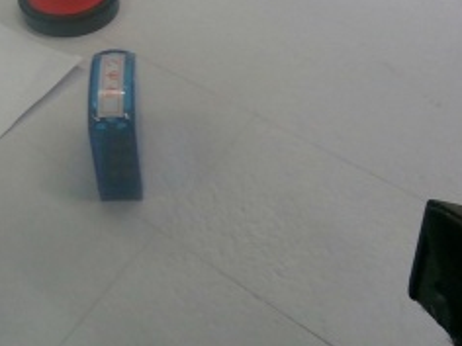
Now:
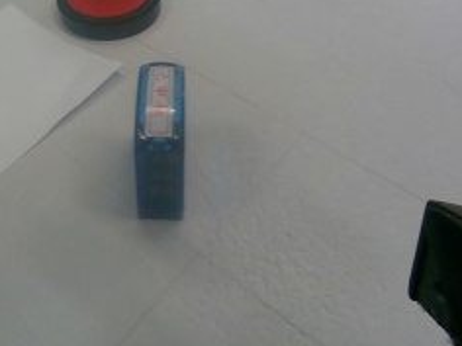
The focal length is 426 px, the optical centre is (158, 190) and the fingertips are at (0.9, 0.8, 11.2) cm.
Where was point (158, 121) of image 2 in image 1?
[109, 103]
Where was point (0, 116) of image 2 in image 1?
out of view
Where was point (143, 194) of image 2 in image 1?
[102, 176]
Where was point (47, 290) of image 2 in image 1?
[14, 271]
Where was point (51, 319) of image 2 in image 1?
[18, 297]
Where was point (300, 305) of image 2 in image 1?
[253, 272]
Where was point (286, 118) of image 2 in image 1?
[239, 102]
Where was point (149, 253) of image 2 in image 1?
[111, 231]
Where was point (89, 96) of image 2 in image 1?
[50, 90]
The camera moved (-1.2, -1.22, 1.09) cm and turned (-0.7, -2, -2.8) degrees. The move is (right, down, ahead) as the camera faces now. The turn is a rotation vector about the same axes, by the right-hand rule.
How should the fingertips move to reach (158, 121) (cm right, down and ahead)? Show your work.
In image 1: (109, 103)
Lens distortion: small
Corrected for the turn = (109, 103) rotated by (0.7, 2, 2.8) degrees = (128, 96)
Parallax in x = 128 - 158 = -30 px
Pixels from centre = 128 - 158 = -30 px
Depth = (focal length * move right - pixels from centre * move ahead) / parallax = (426 * (-1.2) - (-30) * 1.09) / (-30) = (-511.2 - (-32.7)) / (-30) = -478.5 / (-30) = 15.9 cm
Right of the camera = (x - centre x) * depth / focal length = (158 - 158) * 15.9 / 426 = 0.0 cm
Down from the camera = (y - centre y) * depth / focal length = (121 - 190) * 15.9 / 426 = -2.6 cm
Offset = (right, down, depth) - fingertips = (0.0, -2.6, 15.9) - (0.9, 0.8, 11.2) = (-0.9, -3.4, 4.7) cm
Between the fingers? no
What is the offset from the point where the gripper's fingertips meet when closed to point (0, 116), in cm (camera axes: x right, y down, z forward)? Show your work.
In image 1: out of view, so can't triangulate
Depth by eye ~ 23.9 cm
Right of the camera = (x - centre x) * depth / focal length = (0 - 158) * 23.9 / 426 = -8.9 cm
Down from the camera = (y - centre y) * depth / focal length = (116 - 190) * 23.9 / 426 = -4.2 cm
Offset = (right, down, depth) - fingertips = (-8.9, -4.2, 23.9) - (0.9, 0.8, 11.2) = (-9.8, -5.0, 12.7) cm
Between the fingers? no
